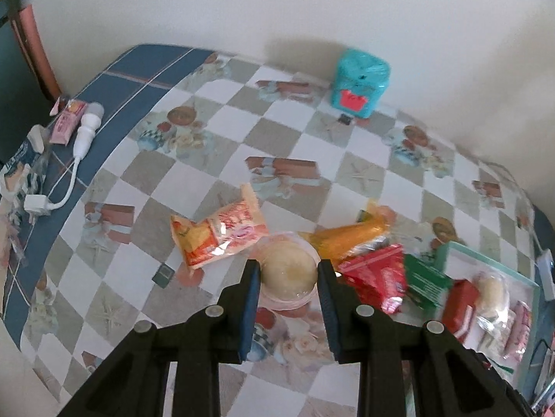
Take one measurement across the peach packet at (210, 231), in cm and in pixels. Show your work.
Real size ~ 9.3 cm
Endpoints: (177, 246), (260, 210)
Size in pixels = sqrt((260 - 177)**2 + (246 - 210)**2) = 90 px
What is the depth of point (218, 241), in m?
0.22
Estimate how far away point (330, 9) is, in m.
0.28
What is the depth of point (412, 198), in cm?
30.4
